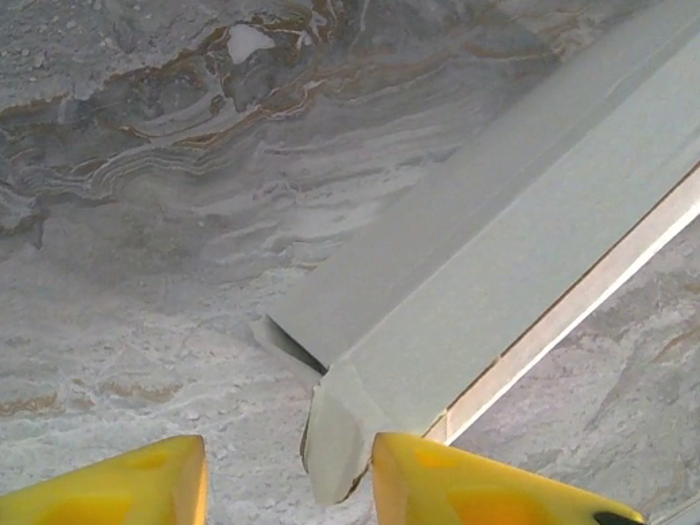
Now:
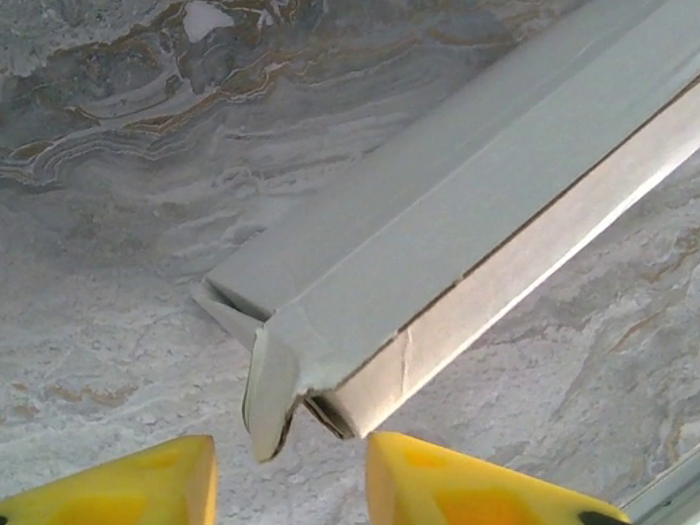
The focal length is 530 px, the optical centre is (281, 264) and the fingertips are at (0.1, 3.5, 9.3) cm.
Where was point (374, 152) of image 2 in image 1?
[409, 170]
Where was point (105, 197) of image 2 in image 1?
[155, 209]
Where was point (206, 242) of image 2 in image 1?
[247, 252]
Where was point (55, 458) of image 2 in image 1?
[108, 447]
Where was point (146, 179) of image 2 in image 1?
[192, 192]
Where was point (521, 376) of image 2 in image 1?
[555, 385]
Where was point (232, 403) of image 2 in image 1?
[269, 402]
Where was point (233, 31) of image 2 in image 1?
[274, 52]
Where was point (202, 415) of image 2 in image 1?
[241, 413]
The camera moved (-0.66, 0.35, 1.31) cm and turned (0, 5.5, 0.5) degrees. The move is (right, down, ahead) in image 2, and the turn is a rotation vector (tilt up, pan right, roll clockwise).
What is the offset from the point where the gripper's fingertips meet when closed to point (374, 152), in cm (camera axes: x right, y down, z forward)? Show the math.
Match in image 1: (409, 170)
Lens distortion: small
With the camera's turn undone = (409, 170) rotated by (0, -5.5, -0.5) degrees = (355, 171)
Disparity in x = 355 - 374 = -19 px
Pixels from centre = 355 - 281 = 74 px
Depth = (focal length * move right - pixels from centre * move ahead) / disparity = (530 * (-0.66) - 74 * 1.31) / (-19) = (-349.8 - 96.94) / (-19) = -446.74 / (-19) = 23.5 cm
Right of the camera = (x - centre x) * depth / focal length = (374 - 281) * 23.5 / 530 = 4.1 cm
Down from the camera = (y - centre y) * depth / focal length = (152 - 264) * 23.5 / 530 = -5.0 cm
From the fingertips = (right, down, depth) - fingertips = (4.1, -5.0, 23.5) - (0.1, 3.5, 9.3) = (4.0, -8.5, 14.2) cm
If I closed now, would that point be between the fingertips? no
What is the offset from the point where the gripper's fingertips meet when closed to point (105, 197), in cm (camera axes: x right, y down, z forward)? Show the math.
Match in image 1: (155, 209)
Lens distortion: small
With the camera's turn undone = (155, 209) rotated by (0, -5.5, -0.5) degrees = (99, 209)
Disparity in y = 209 - 197 = 12 px
Pixels from centre = 209 - 264 = -55 px
Depth = (focal length * move down - pixels from centre * move ahead) / disparity = (530 * 0.35 - (-55) * 1.31) / 12 = (185.5 - (-72.05)) / 12 = 257.55 / 12 = 21.5 cm
Right of the camera = (x - centre x) * depth / focal length = (105 - 281) * 21.5 / 530 = -7.1 cm
Down from the camera = (y - centre y) * depth / focal length = (197 - 264) * 21.5 / 530 = -2.7 cm
From the fingertips = (right, down, depth) - fingertips = (-7.1, -2.7, 21.5) - (0.1, 3.5, 9.3) = (-7.2, -6.2, 12.2) cm
If I closed now, would that point be between the fingertips? no
